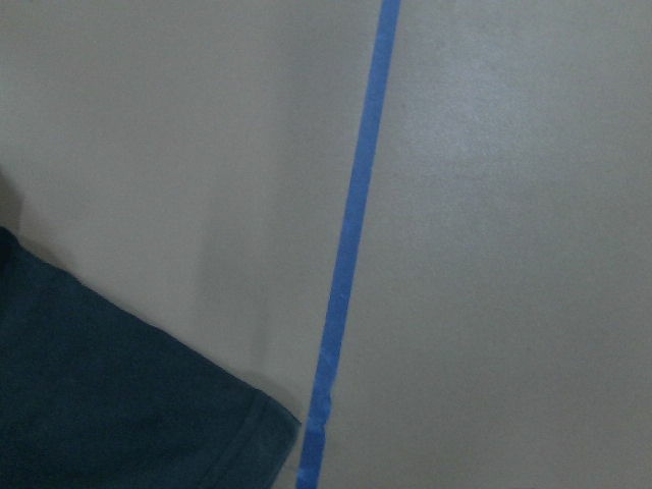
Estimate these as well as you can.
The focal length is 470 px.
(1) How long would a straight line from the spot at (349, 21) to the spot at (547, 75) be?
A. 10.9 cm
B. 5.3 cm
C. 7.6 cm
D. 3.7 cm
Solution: A. 10.9 cm
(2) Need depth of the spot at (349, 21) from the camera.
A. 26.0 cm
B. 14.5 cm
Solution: A. 26.0 cm
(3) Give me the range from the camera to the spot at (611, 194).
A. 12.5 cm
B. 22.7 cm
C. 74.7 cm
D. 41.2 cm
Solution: B. 22.7 cm
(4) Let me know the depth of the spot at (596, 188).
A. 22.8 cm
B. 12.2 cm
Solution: A. 22.8 cm
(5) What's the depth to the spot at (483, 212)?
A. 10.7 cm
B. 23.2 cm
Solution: B. 23.2 cm
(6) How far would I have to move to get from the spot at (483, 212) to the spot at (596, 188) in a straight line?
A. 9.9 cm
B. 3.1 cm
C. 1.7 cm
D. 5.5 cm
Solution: D. 5.5 cm
